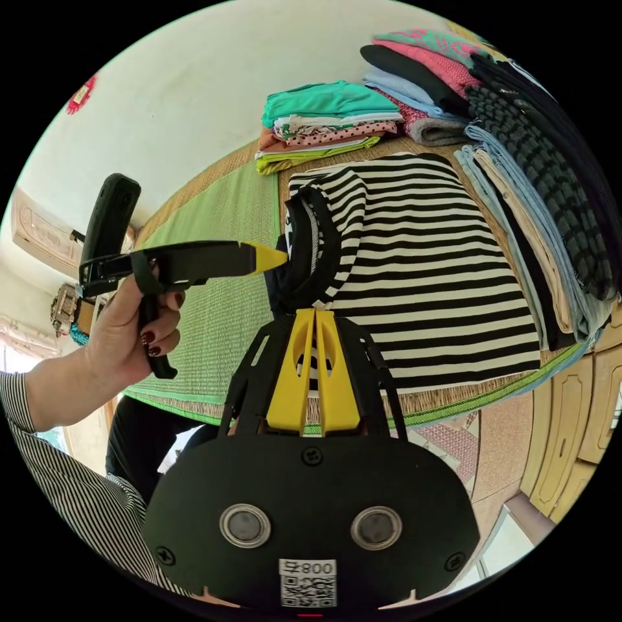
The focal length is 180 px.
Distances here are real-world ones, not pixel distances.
From pixel (x=447, y=406) to pixel (x=448, y=222) it is 9 inches.
The depth of pixel (x=441, y=407) is 6 inches.
From pixel (x=223, y=293) to pixel (x=300, y=235) it is 8 inches.
